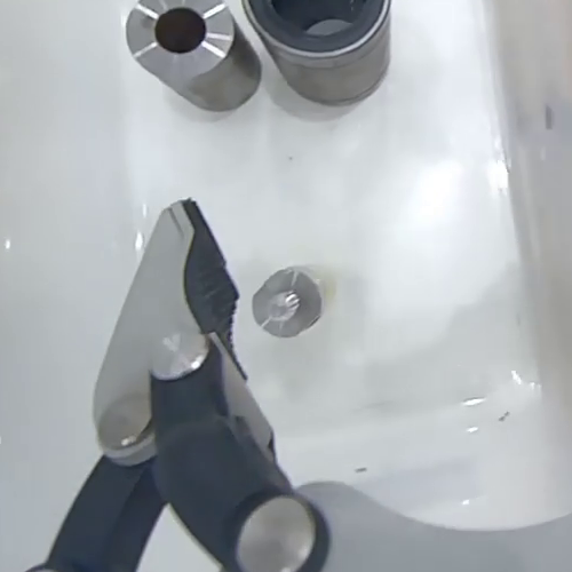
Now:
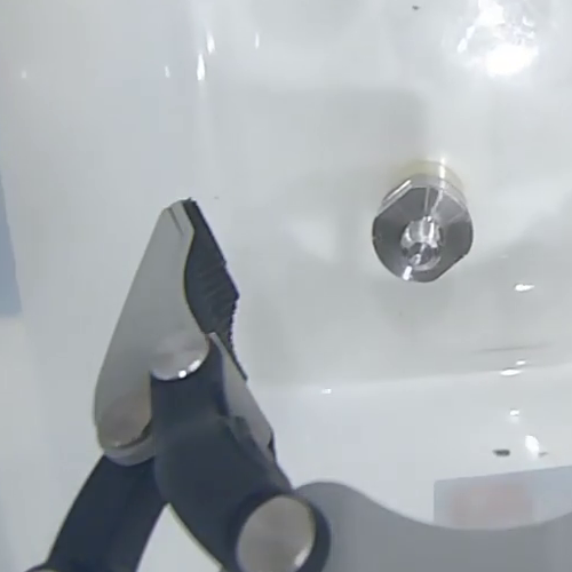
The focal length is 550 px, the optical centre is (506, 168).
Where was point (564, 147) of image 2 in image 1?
[404, 242]
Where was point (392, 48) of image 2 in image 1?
[276, 186]
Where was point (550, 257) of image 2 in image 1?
[403, 325]
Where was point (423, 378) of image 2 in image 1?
[312, 434]
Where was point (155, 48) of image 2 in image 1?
[104, 201]
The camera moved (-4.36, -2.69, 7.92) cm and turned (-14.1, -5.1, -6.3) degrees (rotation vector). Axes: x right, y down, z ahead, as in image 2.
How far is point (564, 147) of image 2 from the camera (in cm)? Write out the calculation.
Same point in image 1: (404, 242)
Lens distortion: small
Corrected for the turn = (404, 242) rotated by (14.1, 5.1, 6.3) degrees = (454, 97)
Parallax in x = 454 - 564 = -110 px
Pixels from centre = 454 - 506 = -52 px
Depth = (focal length * move right - pixels from centre * move ahead) / parallax = (550 * (-4.36) - (-52) * 7.92) / (-110) = (-2398 - (-411.84)) / (-110) = -1986.16 / (-110) = 18.1 cm
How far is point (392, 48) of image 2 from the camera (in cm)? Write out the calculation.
Same point in image 1: (276, 186)
Lens distortion: small
Corrected for the turn = (276, 186) rotated by (14.1, 5.1, 6.3) degrees = (333, 28)
Parallax in x = 333 - 392 = -59 px
Pixels from centre = 333 - 506 = -173 px
Depth = (focal length * move right - pixels from centre * move ahead) / parallax = (550 * (-4.36) - (-173) * 7.92) / (-59) = (-2398 - (-1370.16)) / (-59) = -1027.84 / (-59) = 17.4 cm
